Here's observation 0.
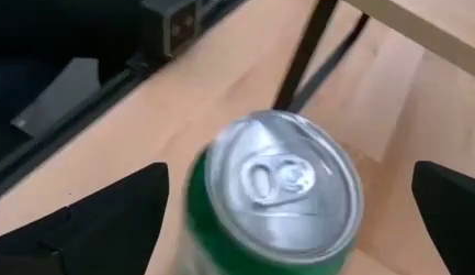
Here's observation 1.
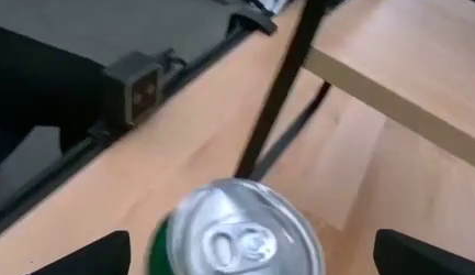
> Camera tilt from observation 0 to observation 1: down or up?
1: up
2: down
1
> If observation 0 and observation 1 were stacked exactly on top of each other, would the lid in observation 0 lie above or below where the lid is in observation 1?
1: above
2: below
1
